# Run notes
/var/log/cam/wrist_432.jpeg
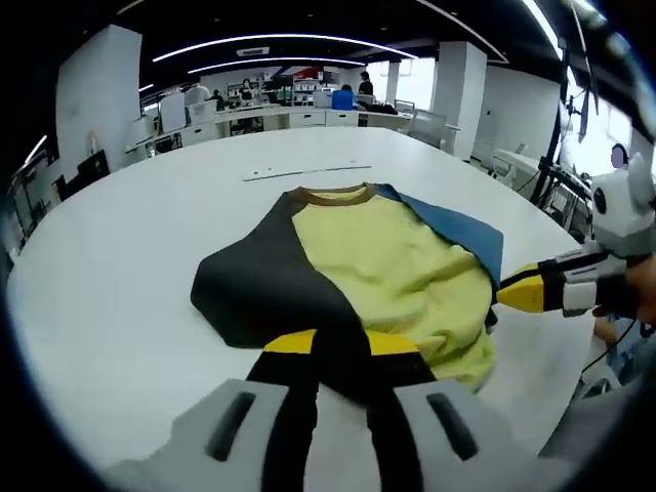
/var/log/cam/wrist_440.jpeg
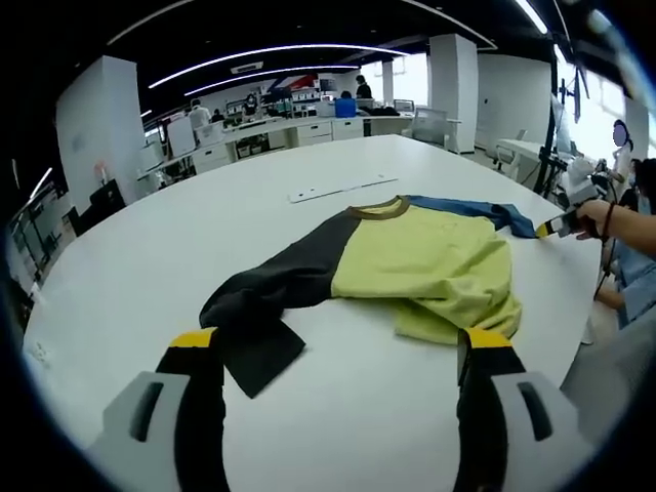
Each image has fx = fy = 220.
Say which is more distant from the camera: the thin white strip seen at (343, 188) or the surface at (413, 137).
the surface at (413, 137)
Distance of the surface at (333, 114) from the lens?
2462 mm
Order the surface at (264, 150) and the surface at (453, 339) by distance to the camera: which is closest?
the surface at (453, 339)
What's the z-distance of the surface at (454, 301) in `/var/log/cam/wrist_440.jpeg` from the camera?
193 mm
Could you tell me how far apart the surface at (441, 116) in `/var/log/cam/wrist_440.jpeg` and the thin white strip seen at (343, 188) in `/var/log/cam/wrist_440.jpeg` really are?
2728 mm
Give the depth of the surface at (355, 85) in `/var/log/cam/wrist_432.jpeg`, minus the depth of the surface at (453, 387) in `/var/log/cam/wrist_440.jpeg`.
5193 mm
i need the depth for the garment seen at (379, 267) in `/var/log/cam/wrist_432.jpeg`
221 mm
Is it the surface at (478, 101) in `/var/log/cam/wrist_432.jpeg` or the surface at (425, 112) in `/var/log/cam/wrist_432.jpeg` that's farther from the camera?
the surface at (478, 101) in `/var/log/cam/wrist_432.jpeg`
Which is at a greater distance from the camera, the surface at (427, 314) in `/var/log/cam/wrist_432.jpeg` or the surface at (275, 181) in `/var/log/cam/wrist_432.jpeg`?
the surface at (275, 181) in `/var/log/cam/wrist_432.jpeg`
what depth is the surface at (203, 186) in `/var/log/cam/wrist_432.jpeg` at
387 mm
